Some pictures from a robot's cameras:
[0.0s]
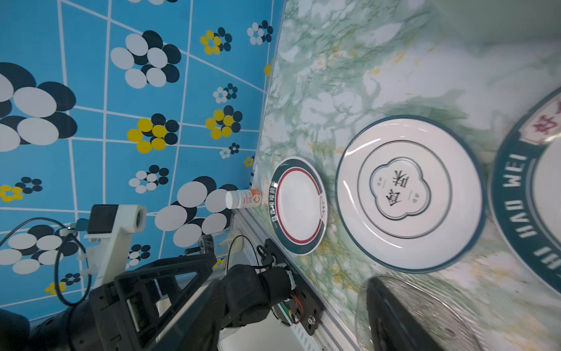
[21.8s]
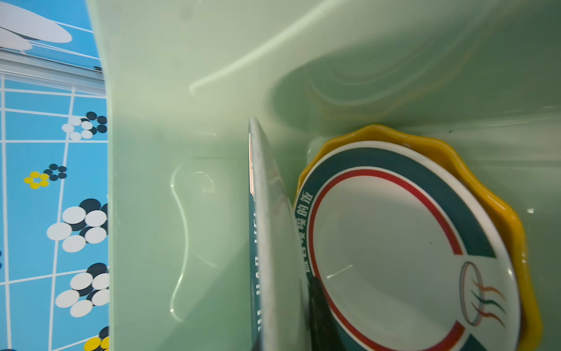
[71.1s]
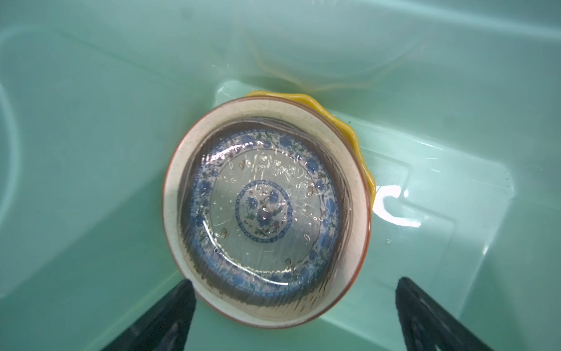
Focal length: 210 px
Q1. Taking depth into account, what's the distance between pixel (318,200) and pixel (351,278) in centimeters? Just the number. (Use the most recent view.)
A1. 6.0

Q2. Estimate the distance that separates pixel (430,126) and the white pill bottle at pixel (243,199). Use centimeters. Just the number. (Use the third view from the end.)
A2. 40.8

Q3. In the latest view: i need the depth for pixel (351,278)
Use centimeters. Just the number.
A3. 15.4

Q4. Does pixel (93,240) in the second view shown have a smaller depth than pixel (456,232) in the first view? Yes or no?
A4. No.

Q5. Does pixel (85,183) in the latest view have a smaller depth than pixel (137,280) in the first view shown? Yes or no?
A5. Yes.

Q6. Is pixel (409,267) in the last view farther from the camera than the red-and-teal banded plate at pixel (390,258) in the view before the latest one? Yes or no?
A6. Yes.

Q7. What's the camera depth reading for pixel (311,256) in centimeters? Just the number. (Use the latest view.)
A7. 17.6

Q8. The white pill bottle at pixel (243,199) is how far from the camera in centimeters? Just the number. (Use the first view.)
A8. 51.9

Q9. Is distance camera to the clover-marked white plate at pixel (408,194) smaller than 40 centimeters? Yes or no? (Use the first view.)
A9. Yes.

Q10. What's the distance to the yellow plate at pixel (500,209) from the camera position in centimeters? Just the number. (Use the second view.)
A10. 10.4

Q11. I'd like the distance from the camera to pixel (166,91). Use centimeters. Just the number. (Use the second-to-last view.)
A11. 14.5

